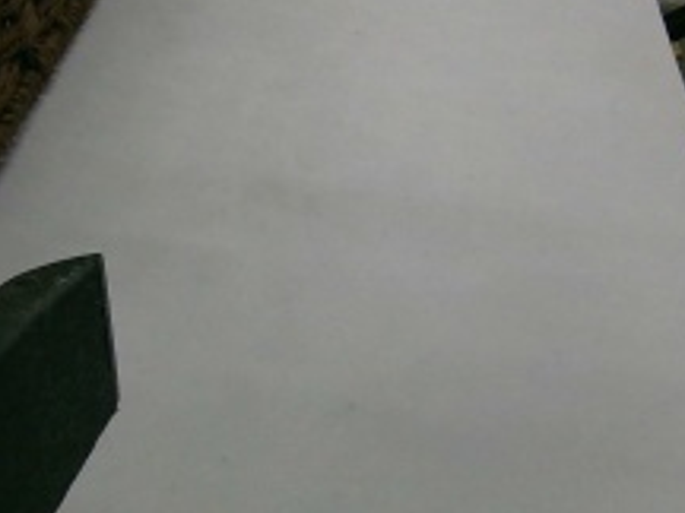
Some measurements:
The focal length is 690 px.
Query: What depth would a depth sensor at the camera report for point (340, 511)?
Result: Close to 15.4 centimetres.
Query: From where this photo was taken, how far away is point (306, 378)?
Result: Estimated at 17.3 centimetres.
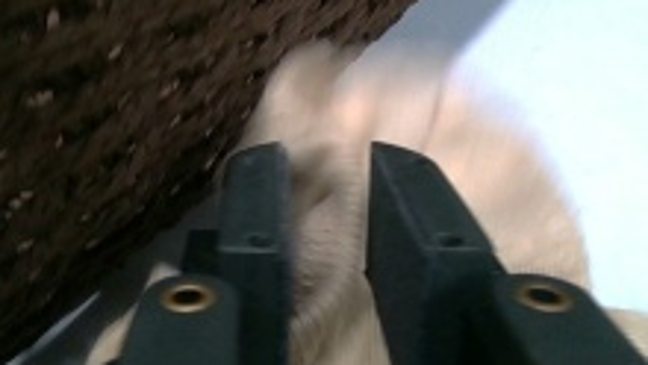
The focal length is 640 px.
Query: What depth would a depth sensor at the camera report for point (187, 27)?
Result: Close to 12.6 centimetres.
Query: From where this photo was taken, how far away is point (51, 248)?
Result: Estimated at 13.0 centimetres.
